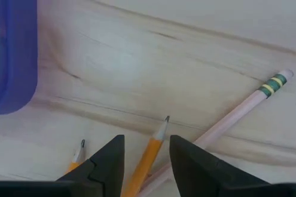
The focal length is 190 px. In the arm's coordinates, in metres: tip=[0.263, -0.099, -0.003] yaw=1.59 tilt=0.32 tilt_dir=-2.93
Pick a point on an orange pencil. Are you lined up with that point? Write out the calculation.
Orange pencil: at (143, 164)
Spot straight below the gripper: (147, 136)
Error right in the image ≈ -0.002 m
Error up in the image ≈ -0.018 m
Image right, in the arm's axes = (cos(yaw), sin(yaw)) = (cos(1.59), sin(1.59)) = (-0.019, 1.000)
Image up, in the arm's axes = (-sin(yaw), cos(yaw)) = (-1.000, -0.019)
Move = error right × image right + error up × image up = -0.002 × (-0.019, 1.000) + (-0.018) × (-1.000, -0.019) = (0.018, -0.002) m
Goal = tip + move = (0.263, -0.099) + (0.018, -0.002) = (0.281, -0.101) m
Distance to move = √(0.018² + (-0.002)²) = 0.018 m
Lined up (within 0.02 m)? 0.018 < 0.02, so yes
